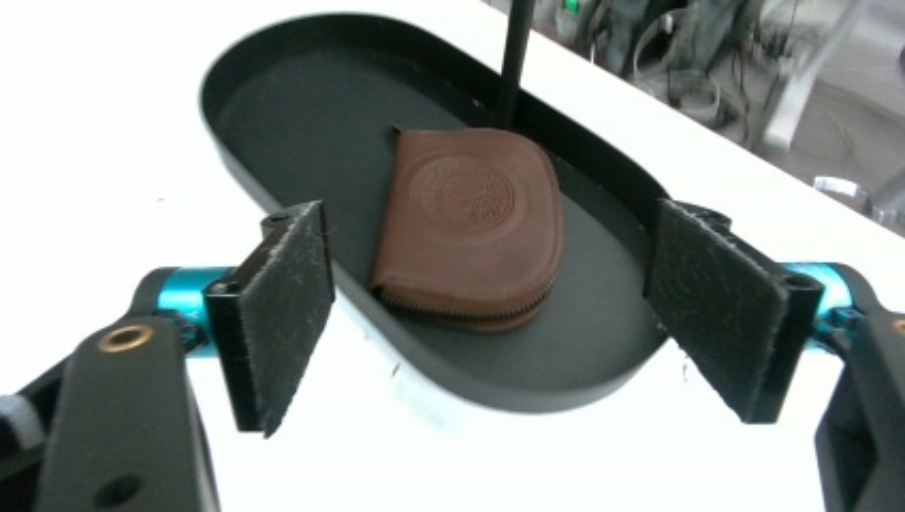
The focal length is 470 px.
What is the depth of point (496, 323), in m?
0.21
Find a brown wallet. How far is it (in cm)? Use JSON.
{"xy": [470, 250], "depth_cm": 20.2}
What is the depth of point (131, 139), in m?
0.27
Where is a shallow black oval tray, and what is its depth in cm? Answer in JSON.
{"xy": [331, 77], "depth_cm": 31.3}
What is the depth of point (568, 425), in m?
0.19
